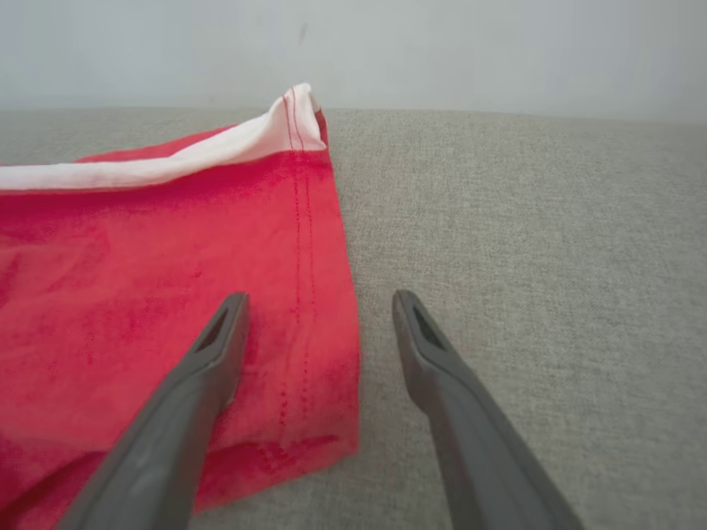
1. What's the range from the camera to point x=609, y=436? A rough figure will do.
0.10 m
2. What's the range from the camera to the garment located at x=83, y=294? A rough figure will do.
0.14 m
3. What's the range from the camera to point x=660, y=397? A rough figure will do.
0.10 m
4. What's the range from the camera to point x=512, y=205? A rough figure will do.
0.16 m
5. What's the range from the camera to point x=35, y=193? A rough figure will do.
0.17 m
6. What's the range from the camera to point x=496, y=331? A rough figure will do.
0.12 m
